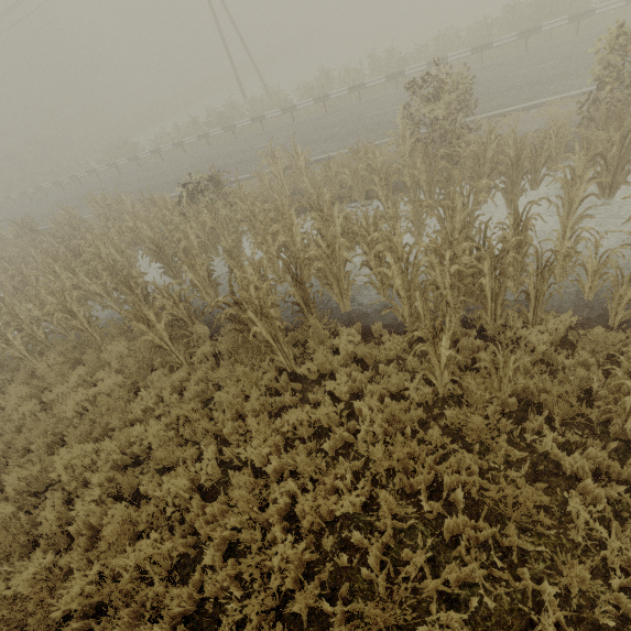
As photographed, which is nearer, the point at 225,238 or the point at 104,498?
the point at 104,498

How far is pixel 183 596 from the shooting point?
13.5 ft

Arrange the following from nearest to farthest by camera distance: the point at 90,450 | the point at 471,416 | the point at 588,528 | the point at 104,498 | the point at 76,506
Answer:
the point at 588,528 < the point at 471,416 < the point at 76,506 < the point at 104,498 < the point at 90,450

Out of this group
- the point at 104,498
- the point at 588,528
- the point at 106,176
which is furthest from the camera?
the point at 106,176

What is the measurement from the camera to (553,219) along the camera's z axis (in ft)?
26.1

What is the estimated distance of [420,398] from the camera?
5306 millimetres

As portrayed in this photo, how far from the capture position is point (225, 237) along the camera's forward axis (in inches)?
393

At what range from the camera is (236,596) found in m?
4.20

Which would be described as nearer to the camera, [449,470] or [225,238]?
[449,470]

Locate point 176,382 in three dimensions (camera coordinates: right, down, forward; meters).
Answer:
(-2.75, 1.35, 6.96)

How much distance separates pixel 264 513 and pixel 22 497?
4.86 meters

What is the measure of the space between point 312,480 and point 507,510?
249 centimetres

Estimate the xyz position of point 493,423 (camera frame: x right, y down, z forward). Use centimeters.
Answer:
(246, 150, 479)

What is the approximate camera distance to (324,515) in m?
4.38

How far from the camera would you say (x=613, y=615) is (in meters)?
3.16

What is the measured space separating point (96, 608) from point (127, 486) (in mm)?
1558

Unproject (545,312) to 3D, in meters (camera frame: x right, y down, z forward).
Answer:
(3.59, -0.04, 5.48)

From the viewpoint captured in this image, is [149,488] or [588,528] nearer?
[588,528]
